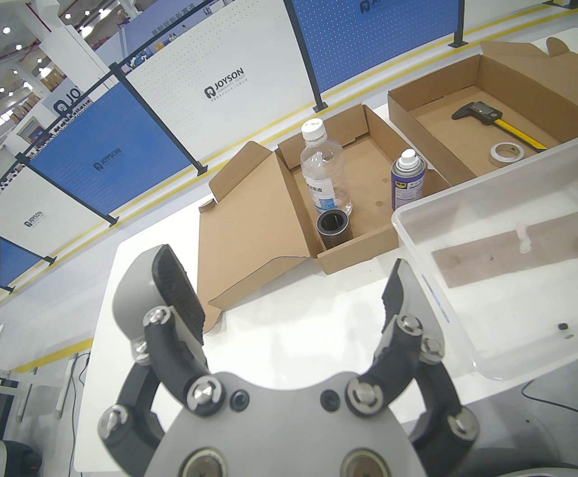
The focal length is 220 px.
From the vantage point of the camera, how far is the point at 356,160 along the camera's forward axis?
1.544 ft

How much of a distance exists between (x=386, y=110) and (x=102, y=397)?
36.19 inches

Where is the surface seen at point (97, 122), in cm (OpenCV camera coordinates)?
(-181.8, -121.9, 196.1)

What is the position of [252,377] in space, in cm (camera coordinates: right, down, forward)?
(-5.0, 20.2, 33.2)

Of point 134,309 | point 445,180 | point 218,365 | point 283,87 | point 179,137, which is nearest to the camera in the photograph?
point 134,309

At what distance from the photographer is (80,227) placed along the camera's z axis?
305.0 centimetres

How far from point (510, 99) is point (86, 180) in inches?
136.16

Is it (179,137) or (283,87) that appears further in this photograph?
(179,137)

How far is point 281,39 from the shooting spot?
5.732 feet

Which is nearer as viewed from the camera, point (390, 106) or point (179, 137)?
point (390, 106)

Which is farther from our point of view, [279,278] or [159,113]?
[159,113]

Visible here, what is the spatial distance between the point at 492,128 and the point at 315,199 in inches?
14.55

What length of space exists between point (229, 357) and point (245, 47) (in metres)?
2.360

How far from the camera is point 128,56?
164.4 centimetres

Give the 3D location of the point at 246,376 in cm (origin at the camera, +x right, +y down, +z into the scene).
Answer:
(-6.1, 20.3, 33.6)

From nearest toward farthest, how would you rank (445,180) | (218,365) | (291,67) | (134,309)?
1. (134,309)
2. (445,180)
3. (218,365)
4. (291,67)

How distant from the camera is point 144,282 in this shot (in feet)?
0.318

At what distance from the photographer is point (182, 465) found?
47 millimetres

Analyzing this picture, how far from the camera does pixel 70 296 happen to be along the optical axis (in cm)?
243.8

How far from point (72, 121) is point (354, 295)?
2.948 metres

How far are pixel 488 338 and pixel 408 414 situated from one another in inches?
5.23

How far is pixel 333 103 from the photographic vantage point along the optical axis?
2.126m

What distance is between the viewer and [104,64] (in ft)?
6.047
